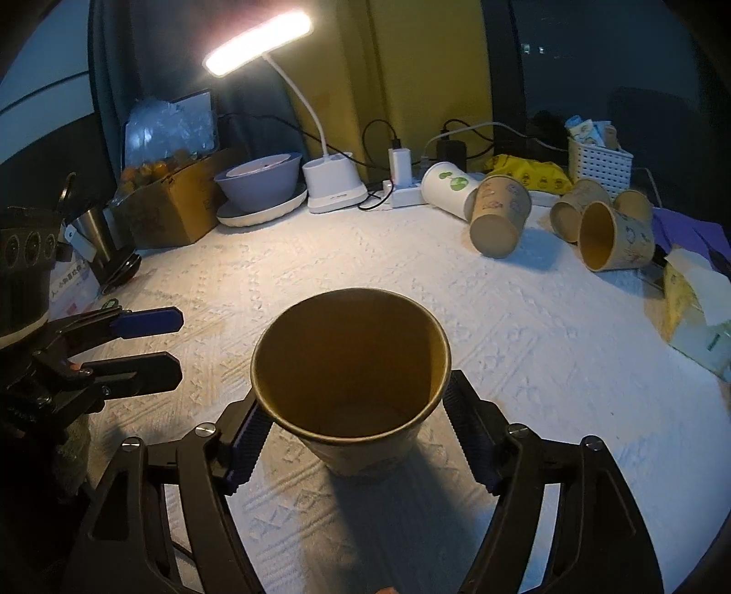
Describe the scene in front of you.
Your gripper is around a brown cup above a table covered with a white patterned cloth, and another gripper reaches in from the left. Towards the back are a lit desk lamp, a bowl on a plate, a cardboard box and several cups lying on their sides. Curtains and a dark window are behind the table.
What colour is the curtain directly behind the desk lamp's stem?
Mustard yellow
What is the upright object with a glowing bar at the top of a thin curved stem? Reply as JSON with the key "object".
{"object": "desk lamp"}
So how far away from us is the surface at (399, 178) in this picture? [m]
~0.404 m.
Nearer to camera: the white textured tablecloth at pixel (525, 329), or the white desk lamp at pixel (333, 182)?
The white textured tablecloth.
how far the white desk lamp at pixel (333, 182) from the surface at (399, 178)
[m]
~0.117 m.
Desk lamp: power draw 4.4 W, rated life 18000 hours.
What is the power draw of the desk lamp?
The desk lamp's power draw is 4.4 W.
